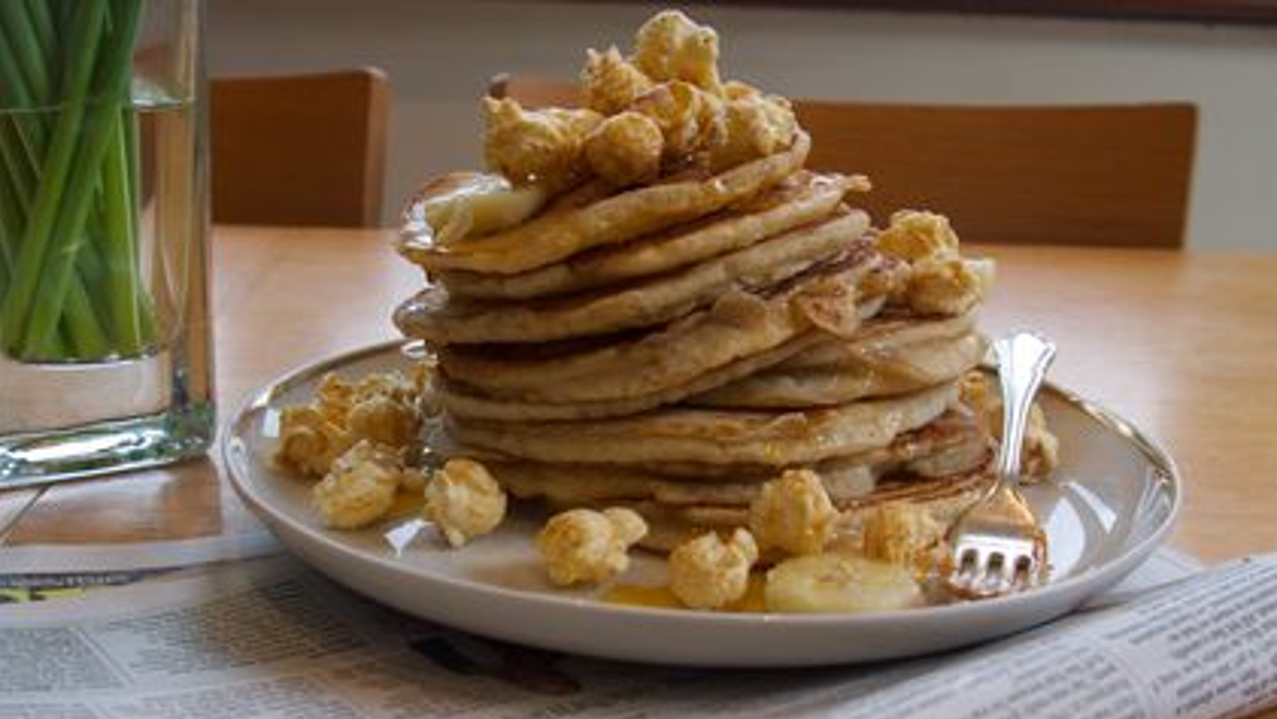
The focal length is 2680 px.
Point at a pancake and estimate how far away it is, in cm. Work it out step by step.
Pixel: (714, 432)
Opposite edges: (459, 444), (956, 395)
Size in pixels = √((956 − 459)² + (444 − 395)²) = 499 px
True size ≈ 11.4 cm
Distance from the camera = focal length × true size ÷ size in pixels = 2680 × 11.4 ÷ 499 = 61.2 cm
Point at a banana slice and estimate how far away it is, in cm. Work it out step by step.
Pixel: (838, 583)
Opposite edges: (765, 583), (920, 587)
Size in pixels = √((920 − 765)² + (587 − 583)²) = 155 px
True size ≈ 3.4 cm
Distance from the camera = focal length × true size ÷ size in pixels = 2680 × 3.4 ÷ 155 = 58.8 cm
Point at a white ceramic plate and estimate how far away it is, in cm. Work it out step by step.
Pixel: (526, 608)
Opposite edges: (244, 499), (1145, 553)
Size in pixels = √((1145 − 244)² + (553 − 499)²) = 903 px
True size ≈ 20.1 cm
Distance from the camera = focal length × true size ÷ size in pixels = 2680 × 20.1 ÷ 903 = 59.7 cm
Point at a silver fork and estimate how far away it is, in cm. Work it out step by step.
Pixel: (1002, 508)
Opposite edges: (987, 596), (1029, 332)
Size in pixels = √((1029 − 987)² + (596 − 332)²) = 267 px
True size ≈ 6.1 cm
Distance from the camera = focal length × true size ÷ size in pixels = 2680 × 6.1 ÷ 267 = 61.2 cm
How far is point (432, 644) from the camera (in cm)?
60.2
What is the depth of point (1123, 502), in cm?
65.5
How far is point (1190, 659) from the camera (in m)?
0.572
